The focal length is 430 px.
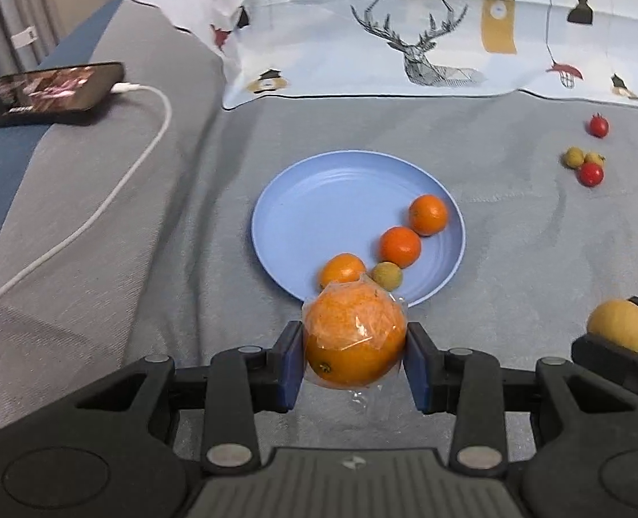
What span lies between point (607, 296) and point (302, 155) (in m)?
0.363

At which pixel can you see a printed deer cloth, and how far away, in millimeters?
(483, 43), 610 millimeters

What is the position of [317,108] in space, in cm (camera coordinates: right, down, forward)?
(-0.4, -19.6, 53.3)

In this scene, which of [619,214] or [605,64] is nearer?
[619,214]

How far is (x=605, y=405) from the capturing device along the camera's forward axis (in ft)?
0.238

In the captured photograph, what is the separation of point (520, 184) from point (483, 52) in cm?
31.0

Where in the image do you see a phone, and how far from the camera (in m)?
[46,94], 0.286 m

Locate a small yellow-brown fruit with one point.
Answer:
(387, 275)

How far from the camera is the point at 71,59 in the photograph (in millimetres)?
342

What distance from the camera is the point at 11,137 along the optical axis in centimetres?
26.9

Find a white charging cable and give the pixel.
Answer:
[95,216]

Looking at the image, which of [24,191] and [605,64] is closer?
[24,191]

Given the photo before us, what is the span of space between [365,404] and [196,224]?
0.238m

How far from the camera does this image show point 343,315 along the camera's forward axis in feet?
0.443

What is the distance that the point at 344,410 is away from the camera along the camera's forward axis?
1.001 feet

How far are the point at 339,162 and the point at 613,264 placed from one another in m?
0.314

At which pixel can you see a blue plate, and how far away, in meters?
[323, 203], 0.423 meters

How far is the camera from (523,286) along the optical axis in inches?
14.31

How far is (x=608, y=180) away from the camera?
0.440 metres

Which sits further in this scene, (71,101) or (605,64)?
(605,64)

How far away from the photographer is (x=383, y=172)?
0.438m

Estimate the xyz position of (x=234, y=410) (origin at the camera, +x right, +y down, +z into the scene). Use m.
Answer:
(-0.017, 0.030, 0.078)
